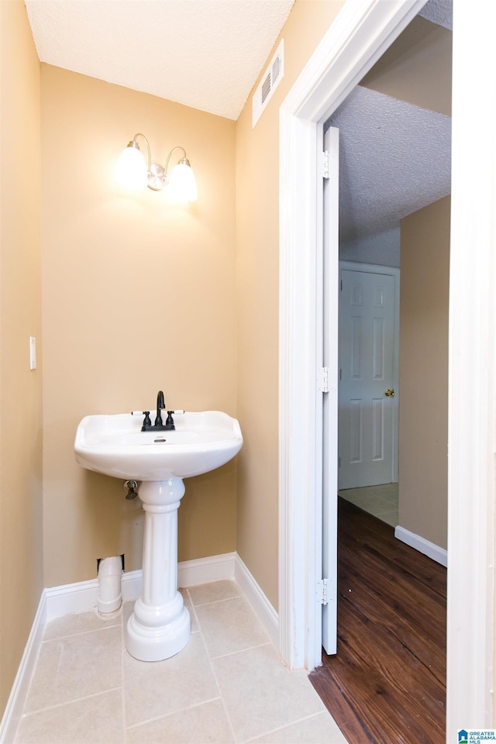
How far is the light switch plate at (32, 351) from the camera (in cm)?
140.9
